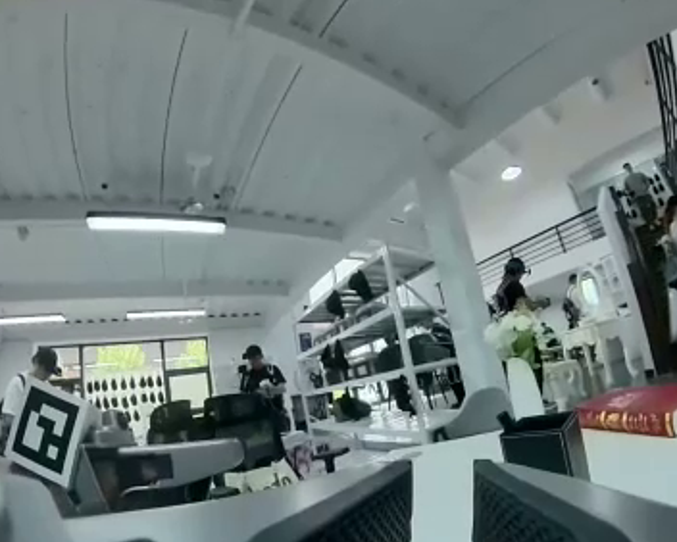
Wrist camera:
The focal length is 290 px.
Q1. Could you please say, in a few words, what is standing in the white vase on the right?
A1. A bunch of white flowers

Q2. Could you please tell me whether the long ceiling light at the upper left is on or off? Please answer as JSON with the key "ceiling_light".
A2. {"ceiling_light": "on"}

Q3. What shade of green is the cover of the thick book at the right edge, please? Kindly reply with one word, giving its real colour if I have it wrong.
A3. Red

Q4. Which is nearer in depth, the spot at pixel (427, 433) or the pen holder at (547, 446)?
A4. the pen holder at (547, 446)

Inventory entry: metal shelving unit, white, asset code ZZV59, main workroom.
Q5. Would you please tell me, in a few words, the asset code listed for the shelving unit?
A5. Asset code ZZV59

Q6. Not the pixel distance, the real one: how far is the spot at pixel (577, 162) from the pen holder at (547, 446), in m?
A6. 7.89m

